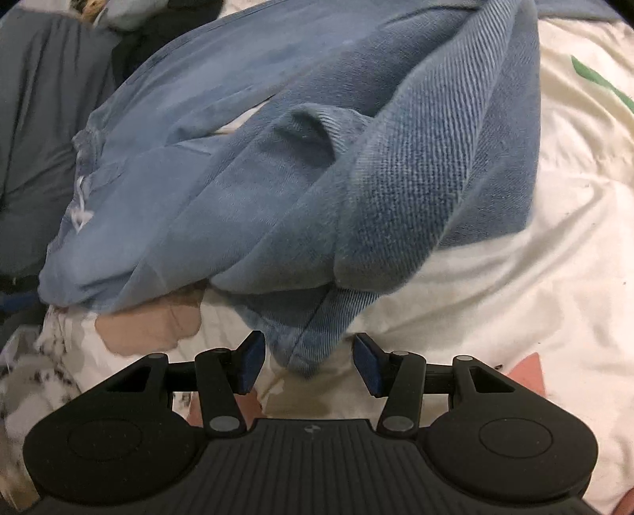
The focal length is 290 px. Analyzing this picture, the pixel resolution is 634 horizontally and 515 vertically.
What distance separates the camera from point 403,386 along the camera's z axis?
69mm

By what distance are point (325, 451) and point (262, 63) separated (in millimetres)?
352

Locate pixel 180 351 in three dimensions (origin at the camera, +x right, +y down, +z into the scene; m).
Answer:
(-0.100, 0.072, 0.206)

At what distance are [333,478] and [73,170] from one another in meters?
0.682

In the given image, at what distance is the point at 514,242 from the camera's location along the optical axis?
0.122 metres

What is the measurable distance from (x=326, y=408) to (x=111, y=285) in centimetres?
23.8

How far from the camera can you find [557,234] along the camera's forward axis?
10.9cm

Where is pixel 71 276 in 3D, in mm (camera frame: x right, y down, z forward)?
(-280, 19, 263)

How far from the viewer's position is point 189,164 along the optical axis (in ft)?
0.826

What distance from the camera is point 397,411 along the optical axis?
2.32 inches

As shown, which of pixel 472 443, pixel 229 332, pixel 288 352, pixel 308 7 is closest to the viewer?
pixel 472 443

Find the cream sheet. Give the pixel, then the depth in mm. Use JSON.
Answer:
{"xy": [535, 258], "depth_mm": 115}

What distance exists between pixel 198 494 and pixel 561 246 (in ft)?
0.551

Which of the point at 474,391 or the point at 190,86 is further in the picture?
the point at 190,86

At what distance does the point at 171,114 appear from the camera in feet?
1.051

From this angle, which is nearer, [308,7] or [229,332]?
[229,332]

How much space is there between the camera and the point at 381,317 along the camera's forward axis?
148 millimetres

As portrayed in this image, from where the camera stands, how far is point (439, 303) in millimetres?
136
